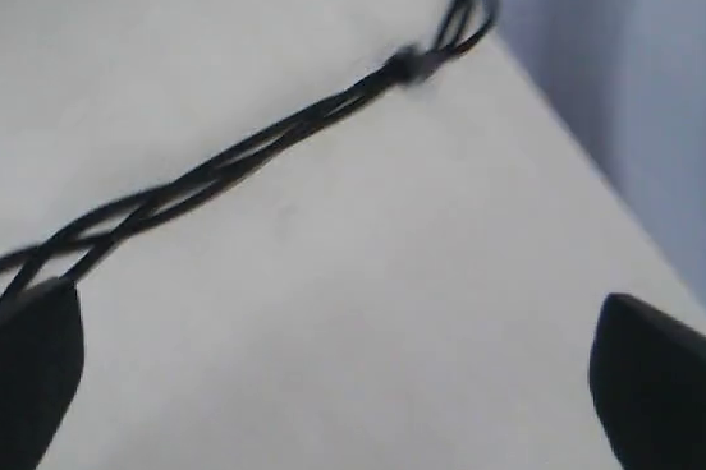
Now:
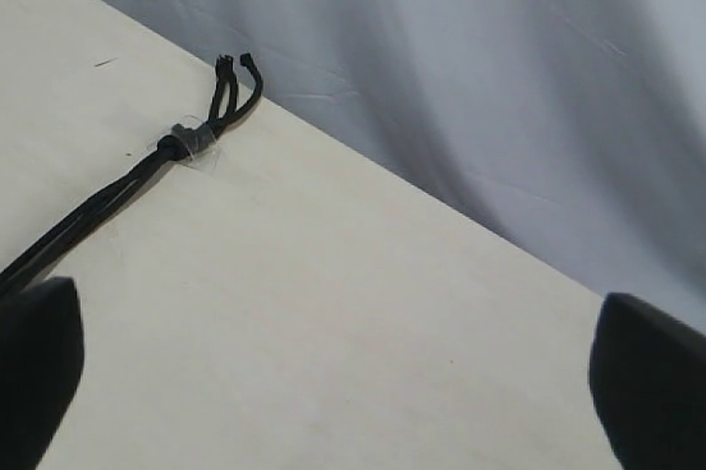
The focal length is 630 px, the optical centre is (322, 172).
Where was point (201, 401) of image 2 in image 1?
[382, 337]
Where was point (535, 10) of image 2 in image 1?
out of view
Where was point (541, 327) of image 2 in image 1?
hidden
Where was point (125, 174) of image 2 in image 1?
[355, 86]
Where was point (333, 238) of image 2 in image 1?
[523, 209]
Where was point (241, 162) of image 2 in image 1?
[455, 101]
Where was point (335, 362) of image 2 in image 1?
[500, 337]
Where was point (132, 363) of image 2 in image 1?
[331, 281]
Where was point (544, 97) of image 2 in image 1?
out of view
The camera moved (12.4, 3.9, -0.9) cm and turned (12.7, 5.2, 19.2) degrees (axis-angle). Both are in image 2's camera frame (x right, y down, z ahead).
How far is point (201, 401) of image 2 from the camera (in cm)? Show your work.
Match in image 1: (382, 337)
Lens distortion: small
With the camera's turn undone = (382, 337) rotated by (-12.7, -5.2, -19.2) degrees = (407, 471)
Parallax in x = 407 - 201 = 206 px
Pixels from centre = 407 - 322 = 85 px
Depth = (focal length × move right - pixels from centre × move ahead) / parallax = (630 × 12.4 - 85 × (-0.9)) / 206 = (7812 - (-76.5)) / 206 = 7888.5 / 206 = 38.3 cm
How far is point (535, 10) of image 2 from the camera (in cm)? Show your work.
Match in image 1: out of view, so can't triangulate
Depth by eye ≈ 74.5 cm
